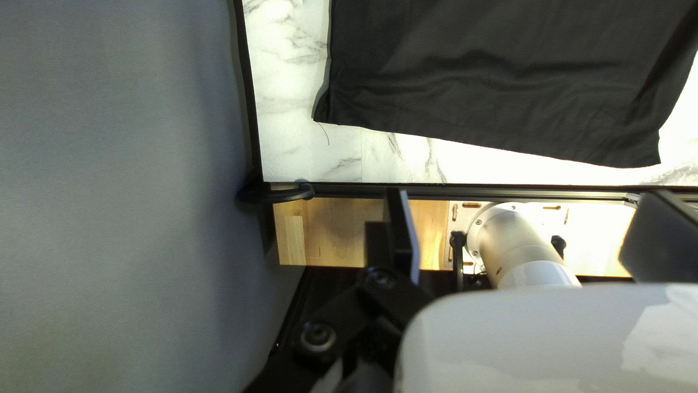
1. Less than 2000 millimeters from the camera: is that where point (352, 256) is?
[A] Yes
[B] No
A
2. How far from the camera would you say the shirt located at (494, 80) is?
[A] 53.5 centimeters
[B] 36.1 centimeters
A
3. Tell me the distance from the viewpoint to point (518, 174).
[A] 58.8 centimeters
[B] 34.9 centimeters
A
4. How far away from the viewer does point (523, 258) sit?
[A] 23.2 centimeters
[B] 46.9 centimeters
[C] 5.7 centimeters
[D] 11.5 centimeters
B
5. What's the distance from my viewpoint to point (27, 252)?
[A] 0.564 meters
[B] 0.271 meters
B
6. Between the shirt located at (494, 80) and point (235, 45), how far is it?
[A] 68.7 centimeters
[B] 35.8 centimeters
B
